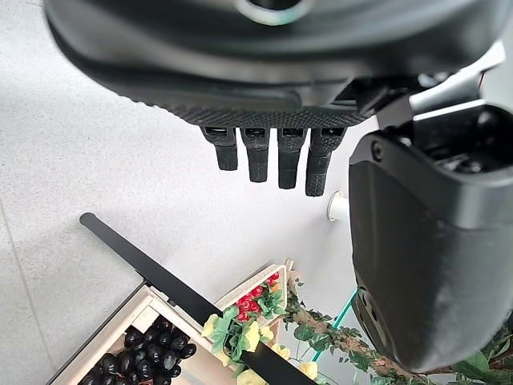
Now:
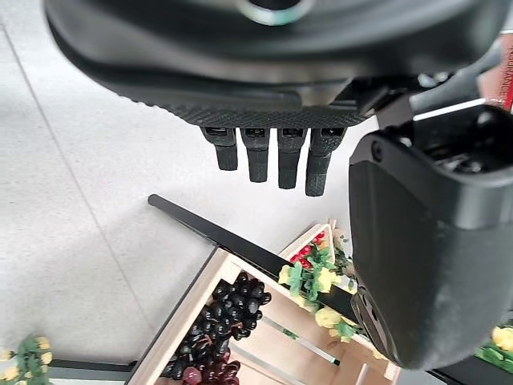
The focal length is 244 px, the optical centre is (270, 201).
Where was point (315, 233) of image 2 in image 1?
[269, 274]
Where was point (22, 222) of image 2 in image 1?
out of view
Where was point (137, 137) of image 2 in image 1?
[83, 149]
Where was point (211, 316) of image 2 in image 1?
[114, 369]
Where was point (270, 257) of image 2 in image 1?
[200, 302]
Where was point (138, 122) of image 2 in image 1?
[87, 133]
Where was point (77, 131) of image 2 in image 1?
[11, 132]
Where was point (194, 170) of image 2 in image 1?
[144, 193]
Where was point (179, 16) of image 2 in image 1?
on the gripper
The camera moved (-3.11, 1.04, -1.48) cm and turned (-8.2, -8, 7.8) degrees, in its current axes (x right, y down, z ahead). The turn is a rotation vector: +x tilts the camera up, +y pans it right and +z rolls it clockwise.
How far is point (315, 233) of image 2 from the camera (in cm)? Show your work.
Match in image 1: (269, 274)
Lens distortion: small
Without the rotation = (269, 274) rotated by (8.2, 8, -7.8) degrees = (310, 235)
Shift in x = 310 - 315 = -5 px, too small to triangulate
Depth: about 118.1 cm
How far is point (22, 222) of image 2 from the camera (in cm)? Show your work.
Match in image 1: out of view, so can't triangulate
Depth: about 45.4 cm
